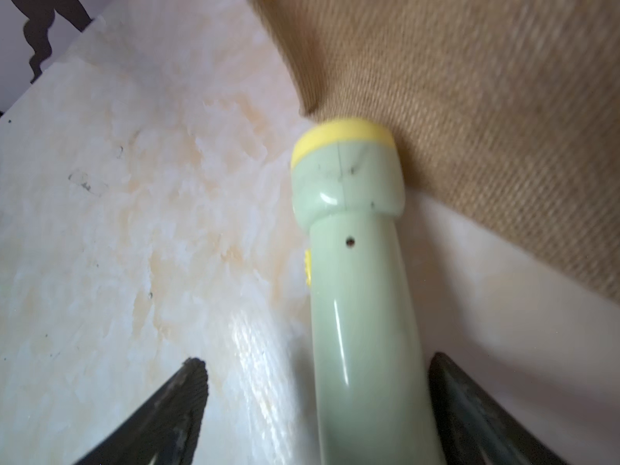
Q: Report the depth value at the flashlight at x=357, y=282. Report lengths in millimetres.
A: 86
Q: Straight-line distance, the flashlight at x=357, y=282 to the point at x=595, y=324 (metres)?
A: 0.081
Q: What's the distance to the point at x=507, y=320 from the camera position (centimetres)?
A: 9.4
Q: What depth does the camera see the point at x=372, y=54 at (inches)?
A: 3.9
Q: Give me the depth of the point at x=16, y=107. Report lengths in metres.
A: 0.391
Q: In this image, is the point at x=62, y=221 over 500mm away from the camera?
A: No
